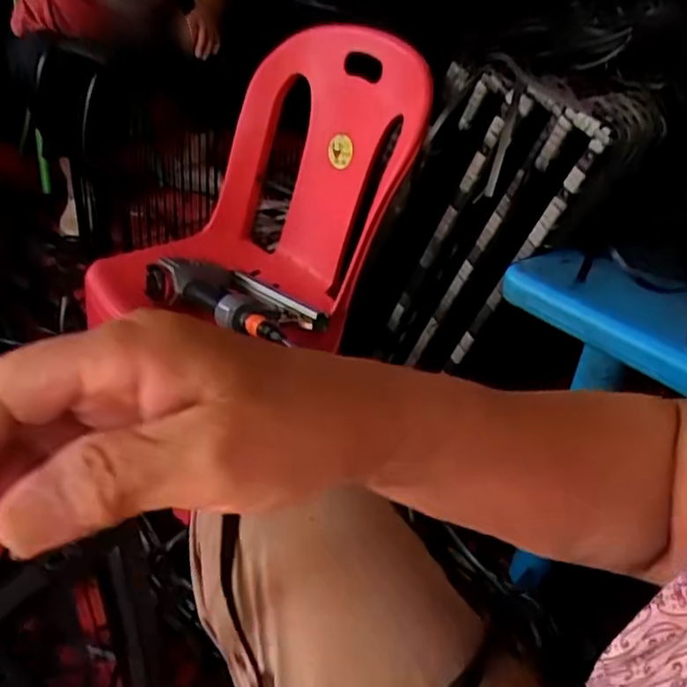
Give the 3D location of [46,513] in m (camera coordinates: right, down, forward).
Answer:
(-0.079, 0.046, 0.180)

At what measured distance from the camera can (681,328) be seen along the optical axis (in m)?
0.696

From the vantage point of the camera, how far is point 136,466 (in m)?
0.183

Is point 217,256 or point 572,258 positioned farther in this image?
point 217,256

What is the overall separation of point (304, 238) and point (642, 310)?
63.7 cm

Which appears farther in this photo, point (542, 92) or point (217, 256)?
point (217, 256)

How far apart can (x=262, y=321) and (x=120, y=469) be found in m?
0.658

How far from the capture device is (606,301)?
727 millimetres

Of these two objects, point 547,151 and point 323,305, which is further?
point 323,305

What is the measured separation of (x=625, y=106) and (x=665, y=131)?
2.07 inches

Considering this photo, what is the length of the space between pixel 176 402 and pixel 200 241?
0.992m

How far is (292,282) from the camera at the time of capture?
3.633 feet

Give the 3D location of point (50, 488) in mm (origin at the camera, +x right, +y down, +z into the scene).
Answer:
(-79, 39, 181)

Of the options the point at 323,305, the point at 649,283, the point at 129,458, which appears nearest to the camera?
the point at 129,458

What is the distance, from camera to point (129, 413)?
197 mm

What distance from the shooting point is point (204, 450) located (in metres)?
0.185

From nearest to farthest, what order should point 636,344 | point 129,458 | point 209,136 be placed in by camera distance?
1. point 129,458
2. point 636,344
3. point 209,136

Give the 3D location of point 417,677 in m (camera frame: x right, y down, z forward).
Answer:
(0.043, 0.196, 0.396)

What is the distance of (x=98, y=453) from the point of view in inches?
7.26

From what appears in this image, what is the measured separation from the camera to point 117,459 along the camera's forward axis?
0.183 metres

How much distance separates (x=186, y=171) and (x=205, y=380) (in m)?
1.813

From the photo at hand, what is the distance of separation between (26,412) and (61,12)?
5.958 ft

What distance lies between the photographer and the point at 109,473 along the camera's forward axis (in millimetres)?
182
